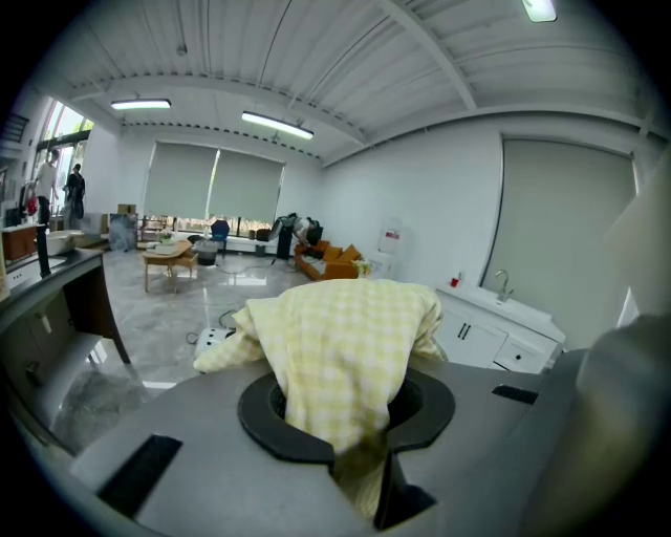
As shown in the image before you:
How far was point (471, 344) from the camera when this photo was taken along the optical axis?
0.901m

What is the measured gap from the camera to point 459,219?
139.5cm

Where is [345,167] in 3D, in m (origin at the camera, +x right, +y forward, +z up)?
(0.118, 3.154, 2.242)

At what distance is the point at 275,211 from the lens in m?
3.762

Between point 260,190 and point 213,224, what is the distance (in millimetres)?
1404

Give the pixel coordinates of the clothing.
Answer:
(346, 358)

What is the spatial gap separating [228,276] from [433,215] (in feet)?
9.728

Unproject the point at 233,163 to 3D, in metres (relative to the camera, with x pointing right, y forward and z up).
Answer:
(-2.494, 2.900, 2.478)

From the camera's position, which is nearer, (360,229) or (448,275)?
(448,275)

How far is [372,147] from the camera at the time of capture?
97.79 inches

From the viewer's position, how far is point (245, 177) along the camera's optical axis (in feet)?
10.382

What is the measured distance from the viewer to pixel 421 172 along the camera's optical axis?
1.739m

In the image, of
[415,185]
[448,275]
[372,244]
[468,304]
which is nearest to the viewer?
[468,304]

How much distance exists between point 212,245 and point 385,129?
351.3 centimetres

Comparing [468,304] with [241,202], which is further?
[241,202]

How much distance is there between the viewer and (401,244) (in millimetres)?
2013

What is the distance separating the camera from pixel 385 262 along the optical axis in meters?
1.886

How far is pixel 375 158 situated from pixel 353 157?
2.370 ft
